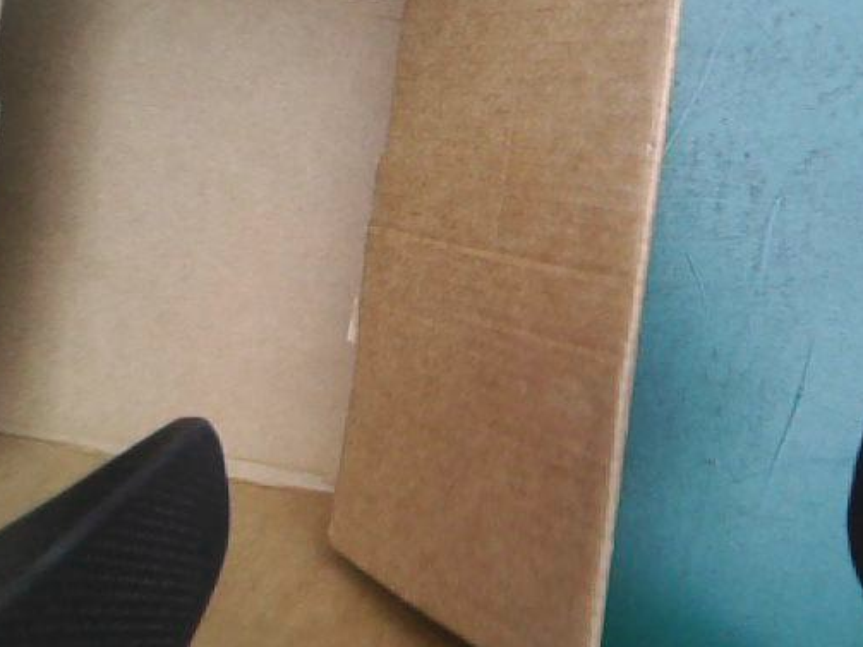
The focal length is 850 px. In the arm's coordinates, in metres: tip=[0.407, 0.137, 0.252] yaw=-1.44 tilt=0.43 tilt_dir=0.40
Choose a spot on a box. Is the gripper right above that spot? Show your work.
Box: pixel (235, 96)
Spot straight below the gripper: (587, 371)
Offset right in the image ≈ -0.129 m
Offset up in the image ≈ 0.097 m
Image right, in the arm's axes = (cos(yaw), sin(yaw)) = (cos(-1.44), sin(-1.44)) = (0.130, -0.991)
Image up, in the arm's axes = (-sin(yaw), cos(yaw)) = (0.991, 0.130)
Move = offset right × image right + offset up × image up = -0.129 × (0.130, -0.991) + 0.097 × (0.991, 0.130) = (0.079, 0.140) m
New position = tip + move = (0.407, 0.137) + (0.079, 0.140) = (0.486, 0.277) m
Length of the move = √(0.079² + 0.140²) = 0.161 m
Lined up (within 0.02 m)? 0.161 ≥ 0.02, so no
